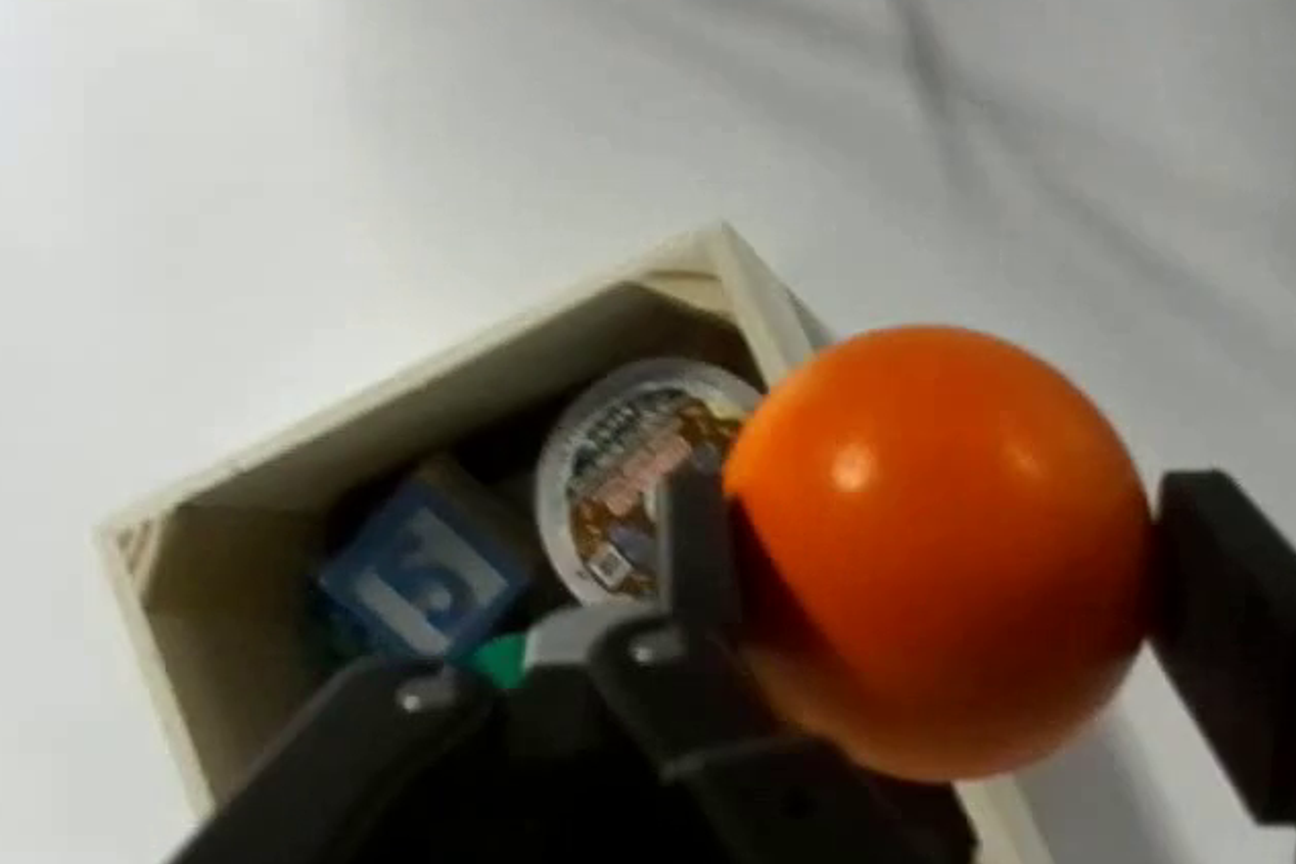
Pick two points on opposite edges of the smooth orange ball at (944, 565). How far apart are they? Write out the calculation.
True span ~ 4.8 cm
Opposite edges: (914, 327), (972, 779)
Span in the image = sqrt((972 - 914)**2 + (779 - 327)**2) = 456 px
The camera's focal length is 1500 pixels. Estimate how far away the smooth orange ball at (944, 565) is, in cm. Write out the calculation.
Distance from the camera = focal length * true span / span in the image = 1500 * 4.8 / 456 = 15.8 cm
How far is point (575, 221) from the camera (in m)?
0.33
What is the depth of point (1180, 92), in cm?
29.8
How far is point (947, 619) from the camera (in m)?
0.15
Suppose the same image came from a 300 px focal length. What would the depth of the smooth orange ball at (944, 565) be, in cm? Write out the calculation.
Distance from the camera = focal length * true span / span in the image = 300 * 4.8 / 456 = 3.2 cm
